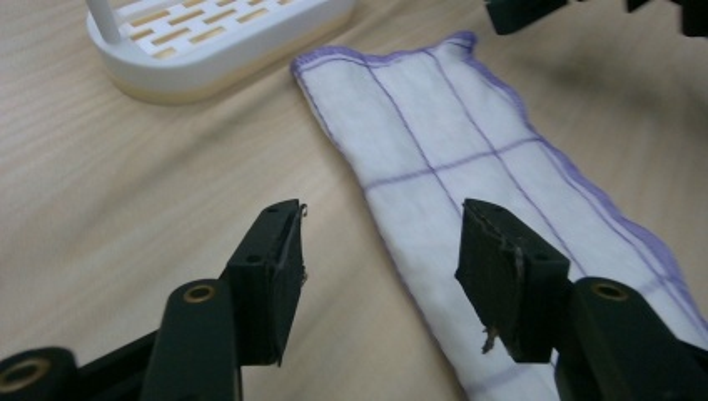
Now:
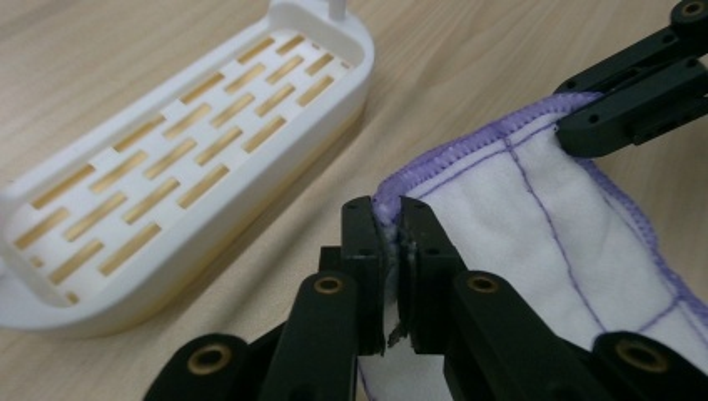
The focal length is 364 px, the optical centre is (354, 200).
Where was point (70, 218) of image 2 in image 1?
[155, 34]
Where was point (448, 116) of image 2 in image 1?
[407, 33]
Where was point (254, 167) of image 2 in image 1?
[278, 18]
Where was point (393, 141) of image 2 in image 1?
[367, 40]
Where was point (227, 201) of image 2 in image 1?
[260, 31]
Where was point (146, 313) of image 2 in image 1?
[199, 93]
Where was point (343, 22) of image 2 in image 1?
out of view
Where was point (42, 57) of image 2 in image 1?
out of view
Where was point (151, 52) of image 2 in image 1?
out of view
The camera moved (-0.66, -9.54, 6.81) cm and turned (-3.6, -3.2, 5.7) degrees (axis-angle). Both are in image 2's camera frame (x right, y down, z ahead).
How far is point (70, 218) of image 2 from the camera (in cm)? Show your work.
Match in image 1: (155, 34)
Lens distortion: small
Without the rotation = (155, 34) rotated by (3.6, 3.2, -5.7) degrees = (159, 31)
Shift in y = 31 - 218 = -187 px
Pixels from centre = 31 - 200 = -169 px
Depth = (focal length · move down - pixels from centre · move ahead) / shift = (364 · (-9.54) - (-169) · 6.81) / (-187) = (-3472.56 - (-1150.89)) / (-187) = -2321.67 / (-187) = 12.4 cm
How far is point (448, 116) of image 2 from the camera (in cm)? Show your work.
Match in image 1: (407, 33)
Lens distortion: small
Without the rotation = (407, 33) rotated by (3.6, 3.2, -5.7) degrees = (411, -3)
Shift in y = -3 - 116 = -119 px
Pixels from centre = -3 - 200 = -203 px
Depth = (focal length · move down - pixels from centre · move ahead) / shift = (364 · (-9.54) - (-203) · 6.81) / (-119) = (-3472.56 - (-1382.43)) / (-119) = -2090.13 / (-119) = 17.6 cm
